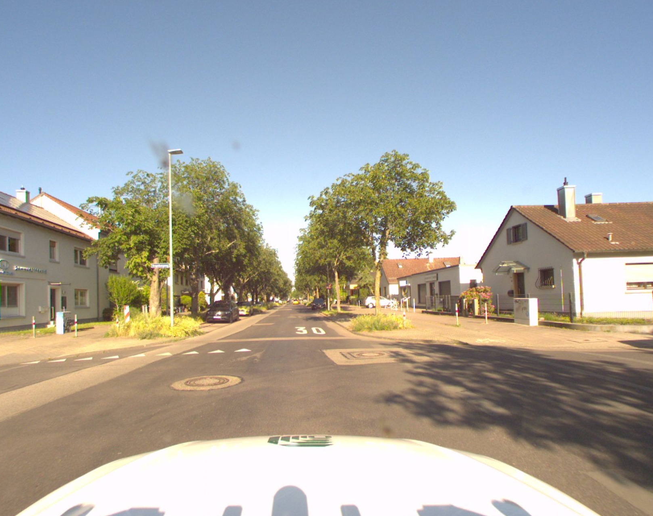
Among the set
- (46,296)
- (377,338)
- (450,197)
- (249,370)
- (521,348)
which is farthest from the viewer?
(46,296)

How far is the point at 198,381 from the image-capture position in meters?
6.78

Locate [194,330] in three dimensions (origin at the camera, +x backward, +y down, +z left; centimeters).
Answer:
(-1722, 330, 609)

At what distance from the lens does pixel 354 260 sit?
37.2m

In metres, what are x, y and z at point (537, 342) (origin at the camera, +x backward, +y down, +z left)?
(-12.02, 2.53, -6.20)

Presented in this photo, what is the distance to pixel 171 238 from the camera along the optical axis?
20684mm

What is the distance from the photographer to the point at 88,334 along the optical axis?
17.9 metres

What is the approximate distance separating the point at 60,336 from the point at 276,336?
33.3ft

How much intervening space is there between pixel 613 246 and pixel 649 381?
46.9 feet

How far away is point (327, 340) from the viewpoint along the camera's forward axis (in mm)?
13685

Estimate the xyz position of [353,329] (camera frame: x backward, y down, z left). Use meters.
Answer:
(-18.02, 3.30, -1.18)

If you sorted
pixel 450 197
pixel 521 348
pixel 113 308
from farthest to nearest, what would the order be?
pixel 113 308, pixel 450 197, pixel 521 348

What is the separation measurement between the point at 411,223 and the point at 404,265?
36941 mm

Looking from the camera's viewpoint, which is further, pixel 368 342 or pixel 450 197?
pixel 450 197

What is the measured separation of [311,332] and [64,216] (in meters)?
24.1

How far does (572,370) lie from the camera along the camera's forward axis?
24.2ft

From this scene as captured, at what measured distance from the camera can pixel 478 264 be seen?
1069 inches

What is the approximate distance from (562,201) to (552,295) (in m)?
5.13

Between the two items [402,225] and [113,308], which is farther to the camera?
[113,308]

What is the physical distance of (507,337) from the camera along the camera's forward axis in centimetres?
1330

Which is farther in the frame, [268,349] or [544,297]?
[544,297]

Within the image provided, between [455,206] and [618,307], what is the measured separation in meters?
8.80

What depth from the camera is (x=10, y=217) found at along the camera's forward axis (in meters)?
19.2
